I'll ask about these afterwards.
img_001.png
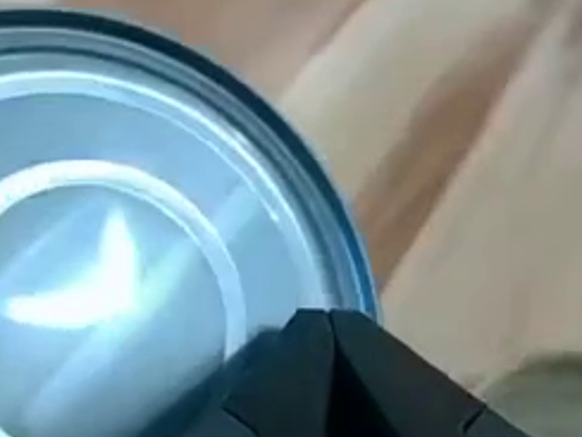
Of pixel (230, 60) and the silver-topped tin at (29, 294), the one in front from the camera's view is the silver-topped tin at (29, 294).
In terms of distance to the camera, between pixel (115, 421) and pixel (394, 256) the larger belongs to pixel (394, 256).
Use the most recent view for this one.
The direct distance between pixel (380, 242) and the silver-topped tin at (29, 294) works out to 8.0 cm.
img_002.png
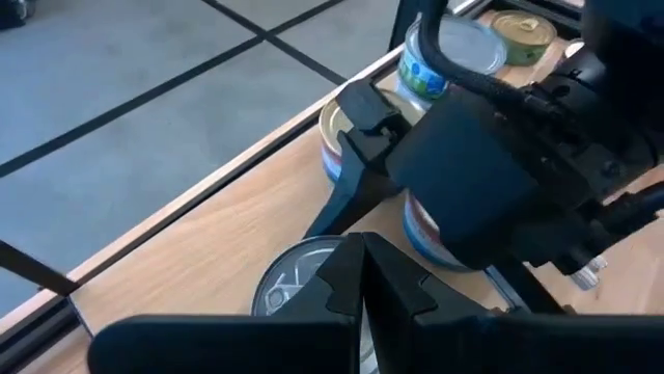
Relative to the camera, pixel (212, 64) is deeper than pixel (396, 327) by 170.4 cm.
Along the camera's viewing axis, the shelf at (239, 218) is 25.3 cm out.
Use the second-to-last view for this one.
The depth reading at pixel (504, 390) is 16.6 cm.
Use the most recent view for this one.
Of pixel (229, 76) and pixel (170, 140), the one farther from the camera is pixel (229, 76).
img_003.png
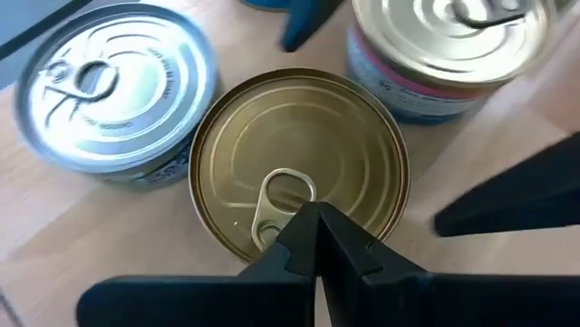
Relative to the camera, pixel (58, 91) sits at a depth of 13.5 cm.
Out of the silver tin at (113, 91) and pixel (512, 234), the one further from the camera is pixel (512, 234).
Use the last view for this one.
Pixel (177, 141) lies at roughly 12.8 cm from the camera.
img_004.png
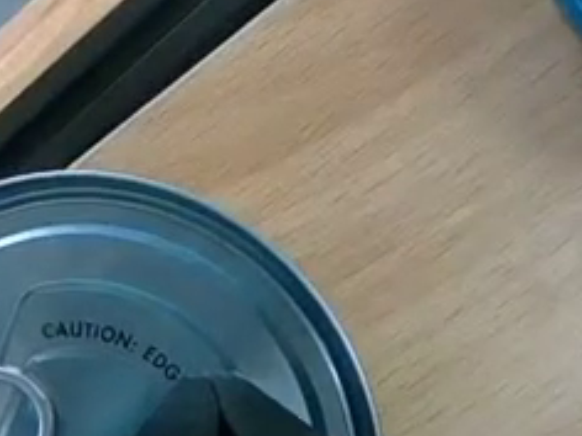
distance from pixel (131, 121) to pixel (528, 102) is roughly 6.7 cm
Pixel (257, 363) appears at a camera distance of 11.3 cm.
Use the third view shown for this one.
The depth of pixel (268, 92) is 11.6 cm.
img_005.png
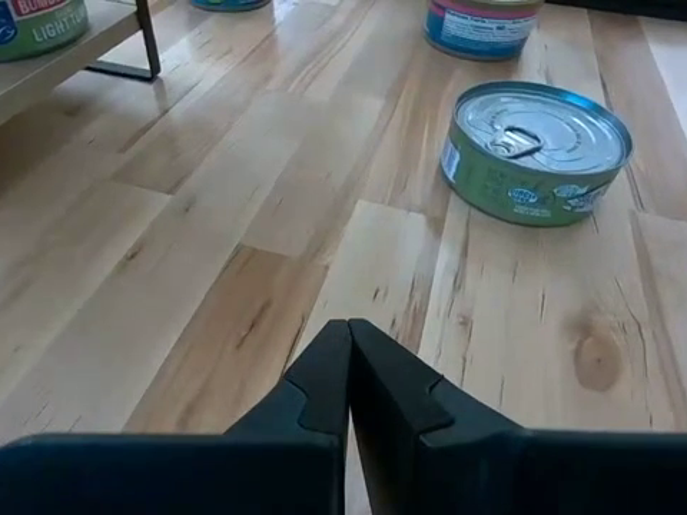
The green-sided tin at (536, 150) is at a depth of 21.8 cm.
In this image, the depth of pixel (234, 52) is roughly 34.0 cm.
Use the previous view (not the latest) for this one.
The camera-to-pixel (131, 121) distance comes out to 14.2 cm.
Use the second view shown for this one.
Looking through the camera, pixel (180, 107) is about 157.3 cm away.
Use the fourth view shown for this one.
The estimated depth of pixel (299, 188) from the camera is 14.0 cm.
